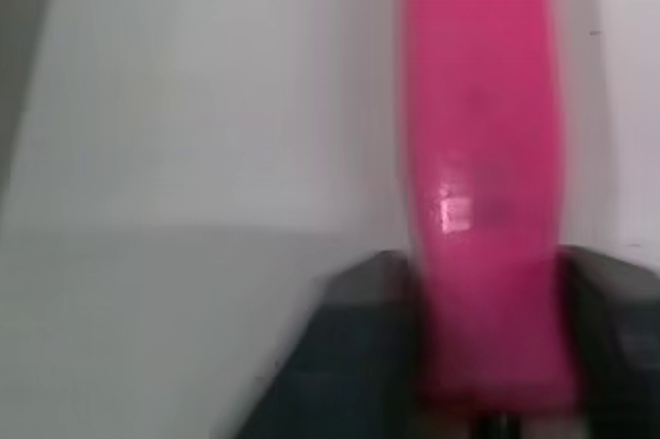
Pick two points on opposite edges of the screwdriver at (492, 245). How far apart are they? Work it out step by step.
Real size ~ 1.6 cm
Edge pixels: (419, 250), (558, 241)
Size in the image = sqrt((558 - 419)**2 + (250 - 241)**2) = 139 px
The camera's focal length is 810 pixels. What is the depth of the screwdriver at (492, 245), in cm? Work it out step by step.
Distance from the camera = focal length * real size / size in the image = 810 * 1.6 / 139 = 9.3 cm
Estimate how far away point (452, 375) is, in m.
0.089
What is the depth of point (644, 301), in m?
0.080
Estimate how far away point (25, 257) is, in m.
0.107
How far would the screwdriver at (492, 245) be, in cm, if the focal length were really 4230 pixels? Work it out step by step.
Distance from the camera = focal length * real size / size in the image = 4230 * 1.6 / 139 = 48.7 cm
